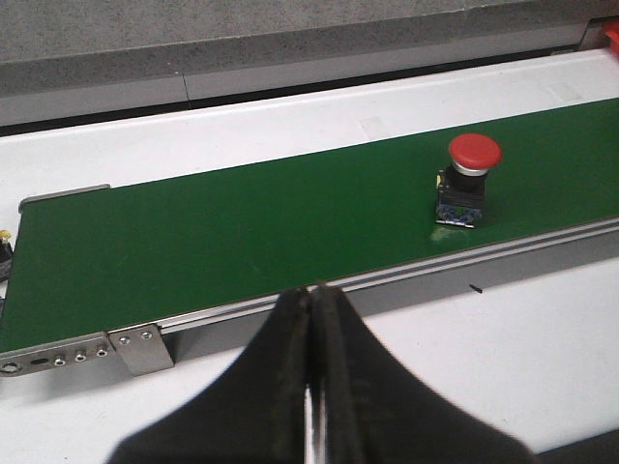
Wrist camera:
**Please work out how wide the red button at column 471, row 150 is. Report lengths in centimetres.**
3.8 centimetres

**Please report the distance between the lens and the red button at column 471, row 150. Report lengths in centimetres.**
37.6 centimetres

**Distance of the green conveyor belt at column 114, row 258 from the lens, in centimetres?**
38.3 centimetres

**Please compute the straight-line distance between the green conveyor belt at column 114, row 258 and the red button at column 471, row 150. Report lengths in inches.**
11.7 inches

